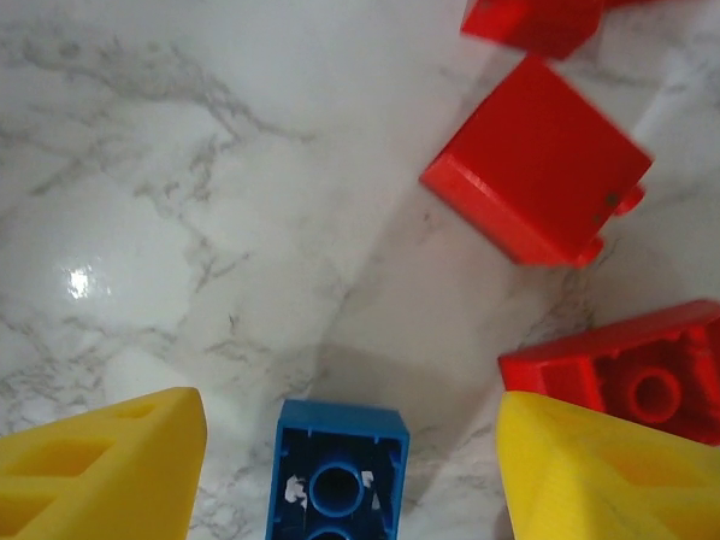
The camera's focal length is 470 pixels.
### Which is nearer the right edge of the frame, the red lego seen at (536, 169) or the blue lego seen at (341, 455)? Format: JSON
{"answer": "the red lego"}

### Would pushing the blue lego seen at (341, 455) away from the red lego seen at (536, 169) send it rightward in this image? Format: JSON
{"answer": "no"}

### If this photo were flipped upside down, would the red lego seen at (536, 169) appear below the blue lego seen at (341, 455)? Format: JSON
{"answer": "yes"}

